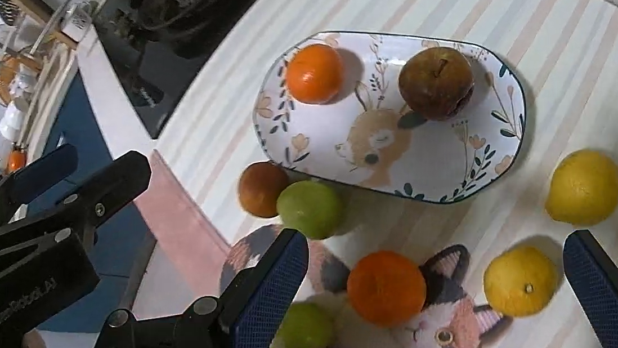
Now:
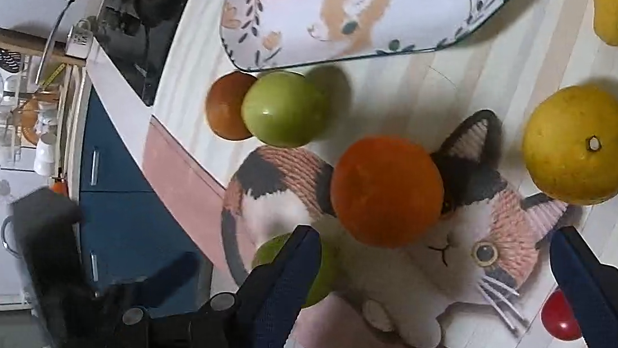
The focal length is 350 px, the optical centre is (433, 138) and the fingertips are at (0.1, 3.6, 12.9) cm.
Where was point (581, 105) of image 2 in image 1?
[525, 264]
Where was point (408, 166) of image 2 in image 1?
[407, 278]
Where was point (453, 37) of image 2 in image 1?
[452, 197]
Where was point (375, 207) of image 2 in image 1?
[381, 301]
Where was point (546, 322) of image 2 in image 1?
out of view
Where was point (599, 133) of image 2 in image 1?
[532, 283]
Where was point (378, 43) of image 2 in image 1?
[394, 182]
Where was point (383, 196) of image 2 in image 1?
[389, 295]
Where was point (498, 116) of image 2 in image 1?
[468, 250]
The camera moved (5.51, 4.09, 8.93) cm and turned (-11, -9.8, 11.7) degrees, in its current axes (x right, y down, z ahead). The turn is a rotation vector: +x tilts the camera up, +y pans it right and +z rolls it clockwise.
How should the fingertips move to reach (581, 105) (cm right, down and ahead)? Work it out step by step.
Match in image 1: (525, 264)
Lens distortion: too large to triangulate
Depth by eye: about 13.9 cm
Right of the camera: about 6.3 cm
Down from the camera: about -1.4 cm
From the fingertips = (right, down, depth) - fingertips = (6.3, -1.4, 13.9) - (0.1, 3.6, 12.9) = (6.2, -5.0, 1.0) cm
Between the fingers? no
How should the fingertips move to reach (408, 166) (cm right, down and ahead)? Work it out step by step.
Match in image 1: (407, 278)
Lens distortion: small
Without the rotation = (407, 278) rotated by (11, 9.8, -11.7) degrees = (488, 202)
Shift in x = 488 - 408 = 80 px
Pixels from centre = 488 - 433 = 55 px
Depth = (focal length * move right - pixels from centre * move ahead) / shift = (350 * 5.51 - 55 * 8.93) / 80 = (1928.5 - 491.15) / 80 = 1437.35 / 80 = 18.0 cm
Right of the camera = (x - centre x) * depth / focal length = (408 - 433) * 18.0 / 350 = -1.3 cm
Down from the camera = (y - centre y) * depth / focal length = (166 - 138) * 18.0 / 350 = 1.4 cm
From the fingertips = (right, down, depth) - fingertips = (-1.3, 1.4, 18.0) - (0.1, 3.6, 12.9) = (-1.4, -2.2, 5.1) cm
Between the fingers? no
